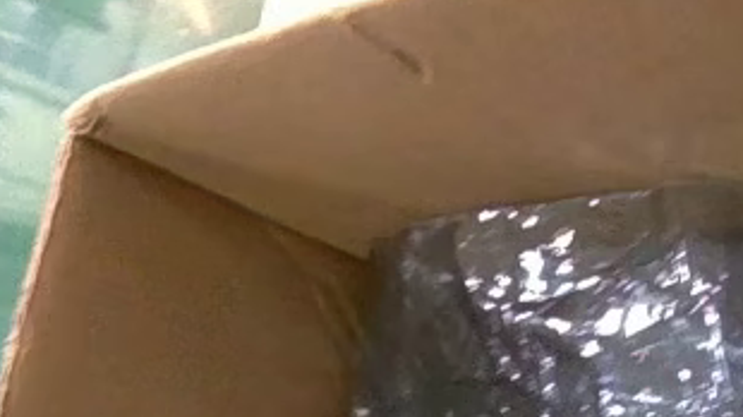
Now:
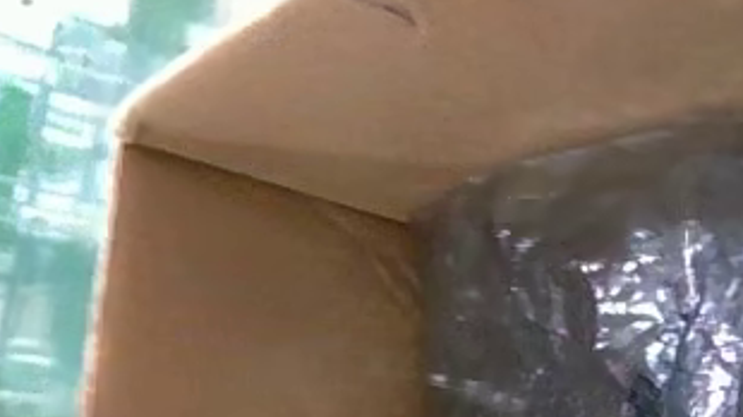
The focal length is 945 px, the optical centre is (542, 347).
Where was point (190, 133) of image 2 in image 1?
[154, 136]
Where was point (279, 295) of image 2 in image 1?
[215, 311]
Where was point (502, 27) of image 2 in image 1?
[506, 90]
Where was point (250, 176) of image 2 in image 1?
[203, 185]
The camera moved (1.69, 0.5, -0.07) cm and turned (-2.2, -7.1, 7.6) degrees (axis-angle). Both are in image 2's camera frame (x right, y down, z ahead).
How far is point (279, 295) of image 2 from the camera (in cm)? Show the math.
Match in image 1: (215, 311)
Lens distortion: small
Without the rotation = (215, 311) rotated by (2.2, 7.1, -7.6) degrees = (337, 311)
Parallax in x = 337 - 279 = 58 px
Pixels from centre = 337 - 542 = -205 px
Depth = (focal length * move right - pixels from centre * move ahead) / parallax = (945 * 1.69 - (-205) * (-0.07)) / 58 = (1597.05 - 14.35) / 58 = 1582.7 / 58 = 27.3 cm
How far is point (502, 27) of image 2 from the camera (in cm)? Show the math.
Match in image 1: (506, 90)
Lens distortion: small
Without the rotation = (506, 90) rotated by (2.2, 7.1, -7.6) degrees = (587, 50)
Parallax in x = 587 - 502 = 85 px
Pixels from centre = 587 - 542 = 45 px
Depth = (focal length * move right - pixels from centre * move ahead) / parallax = (945 * 1.69 - 45 * (-0.07)) / 85 = (1597.05 - (-3.15)) / 85 = 1600.2 / 85 = 18.8 cm
